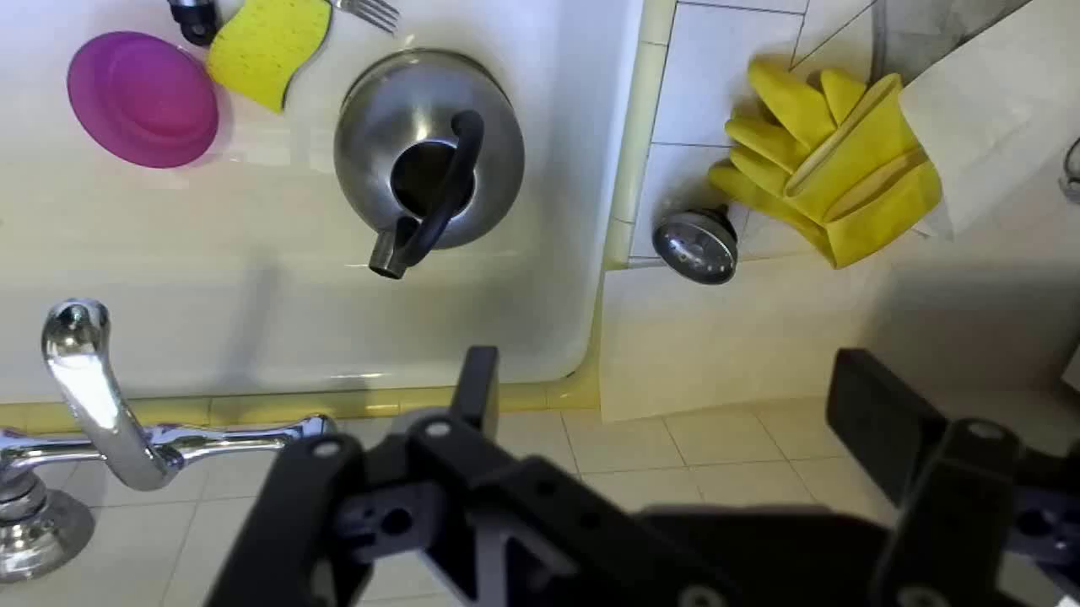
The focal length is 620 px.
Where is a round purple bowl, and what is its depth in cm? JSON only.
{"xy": [143, 101], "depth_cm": 59.7}
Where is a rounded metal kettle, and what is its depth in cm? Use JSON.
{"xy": [408, 118], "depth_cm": 55.9}
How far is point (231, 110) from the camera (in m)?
0.612
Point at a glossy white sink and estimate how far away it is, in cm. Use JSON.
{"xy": [541, 295], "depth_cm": 70.6}
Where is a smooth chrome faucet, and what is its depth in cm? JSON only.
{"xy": [93, 404], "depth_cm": 34.7}
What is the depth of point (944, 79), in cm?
49.1
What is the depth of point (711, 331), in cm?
64.6
